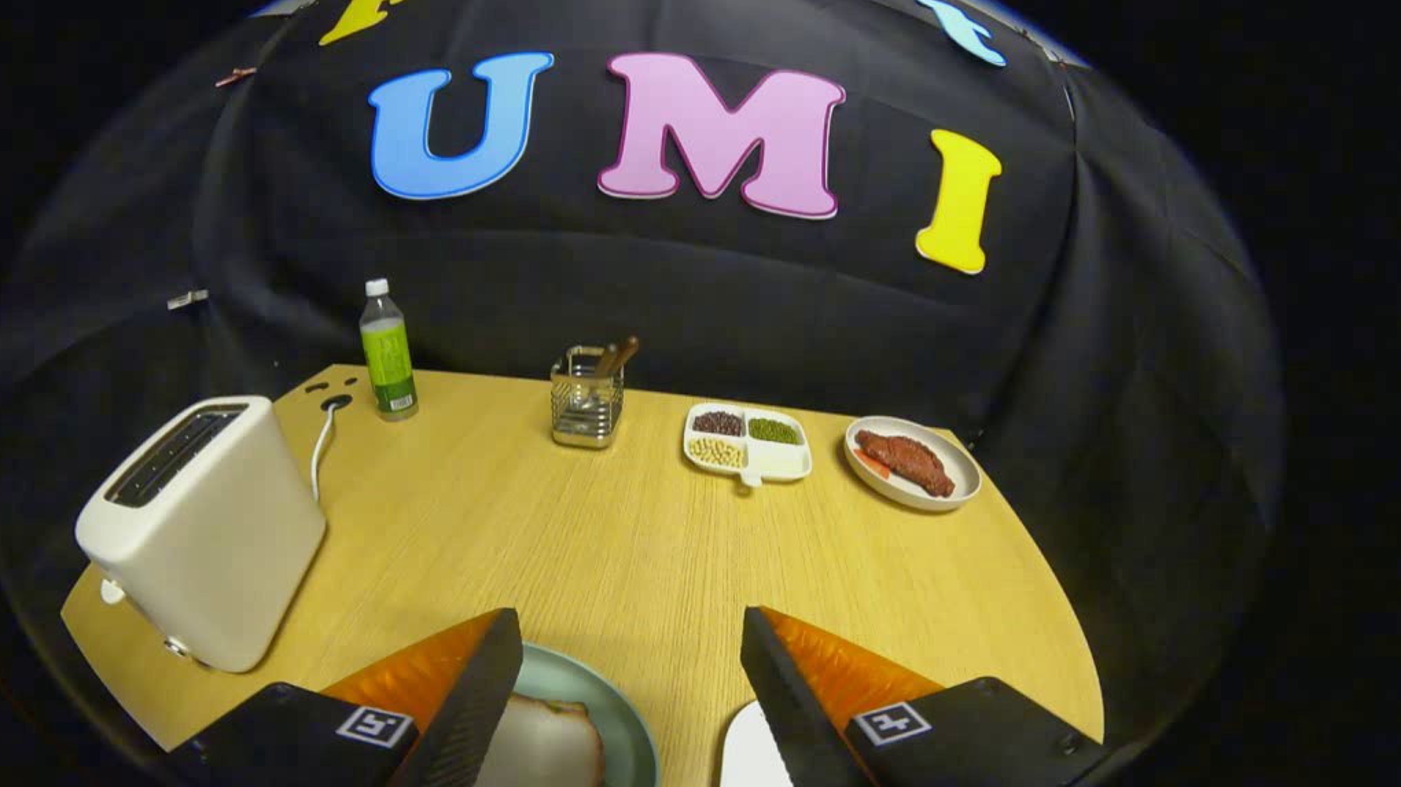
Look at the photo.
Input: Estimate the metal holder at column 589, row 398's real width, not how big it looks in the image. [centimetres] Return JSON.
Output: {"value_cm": 8.6}
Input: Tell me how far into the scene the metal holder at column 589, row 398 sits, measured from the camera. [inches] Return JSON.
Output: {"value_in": 20.0}
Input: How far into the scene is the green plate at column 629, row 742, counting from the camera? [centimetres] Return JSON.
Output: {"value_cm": 21.6}
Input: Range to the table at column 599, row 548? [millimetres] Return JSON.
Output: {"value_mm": 388}
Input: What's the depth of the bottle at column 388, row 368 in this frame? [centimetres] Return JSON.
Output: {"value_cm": 51.2}
